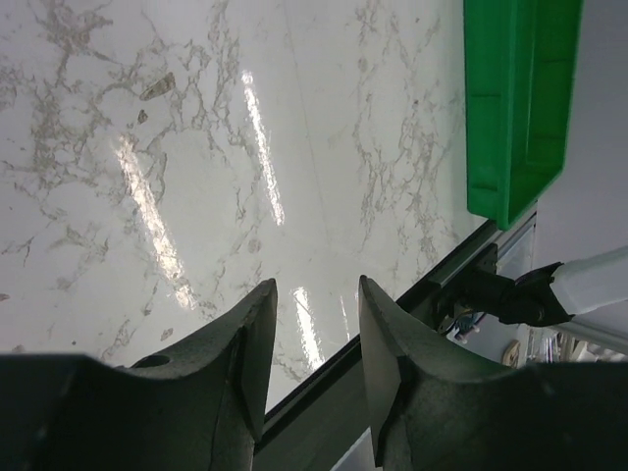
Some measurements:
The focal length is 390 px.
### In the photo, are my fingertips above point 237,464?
Yep.

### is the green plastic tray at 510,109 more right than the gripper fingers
yep

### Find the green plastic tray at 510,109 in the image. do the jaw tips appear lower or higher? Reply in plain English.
In the image, the jaw tips appear lower than the green plastic tray at 510,109.

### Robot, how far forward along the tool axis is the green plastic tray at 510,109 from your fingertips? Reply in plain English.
Moving straight along its axis, the tool tip reaches the level of the green plastic tray at 510,109 after 12.9 in.

